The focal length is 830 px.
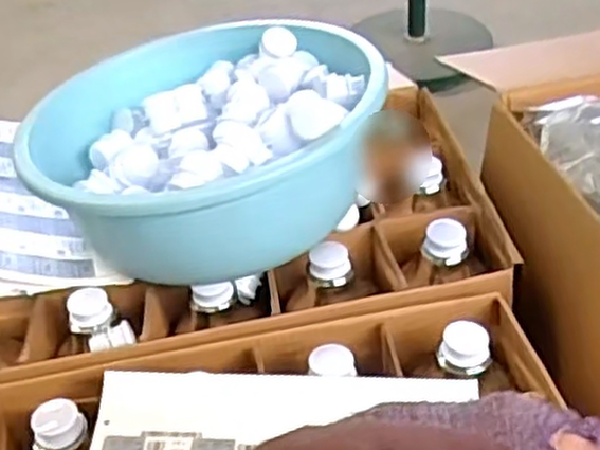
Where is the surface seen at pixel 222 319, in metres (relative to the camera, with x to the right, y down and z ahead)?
(-0.076, 0.092, 0.813)

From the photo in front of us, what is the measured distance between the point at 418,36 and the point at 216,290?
3.479ft

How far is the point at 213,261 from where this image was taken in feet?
2.565

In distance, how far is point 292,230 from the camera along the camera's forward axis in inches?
30.54

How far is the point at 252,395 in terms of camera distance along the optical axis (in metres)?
0.684

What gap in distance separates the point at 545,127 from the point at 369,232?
0.213 m

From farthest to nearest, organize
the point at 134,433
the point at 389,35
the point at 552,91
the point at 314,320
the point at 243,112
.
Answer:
the point at 389,35 > the point at 552,91 > the point at 243,112 > the point at 314,320 > the point at 134,433

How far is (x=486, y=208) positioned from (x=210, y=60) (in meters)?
0.350

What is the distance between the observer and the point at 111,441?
0.664 m

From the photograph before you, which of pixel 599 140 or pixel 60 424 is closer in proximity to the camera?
pixel 60 424

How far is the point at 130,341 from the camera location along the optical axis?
0.773 m

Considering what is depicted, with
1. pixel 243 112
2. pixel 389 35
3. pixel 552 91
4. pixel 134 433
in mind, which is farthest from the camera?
pixel 389 35

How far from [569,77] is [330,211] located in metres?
0.404

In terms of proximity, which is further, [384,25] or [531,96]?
[384,25]

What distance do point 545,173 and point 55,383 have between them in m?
0.499

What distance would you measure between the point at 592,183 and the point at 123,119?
1.654 ft

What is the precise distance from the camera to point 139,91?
3.064 ft

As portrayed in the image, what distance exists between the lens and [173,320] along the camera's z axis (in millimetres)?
869

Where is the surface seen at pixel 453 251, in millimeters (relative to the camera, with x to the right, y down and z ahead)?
(150, 26, 809)

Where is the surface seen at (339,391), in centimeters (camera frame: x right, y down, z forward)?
(3.2, 13.6, 67.8)

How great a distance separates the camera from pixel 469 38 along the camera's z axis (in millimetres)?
1719

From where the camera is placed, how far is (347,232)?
87.4cm

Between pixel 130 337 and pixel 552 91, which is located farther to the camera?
pixel 552 91
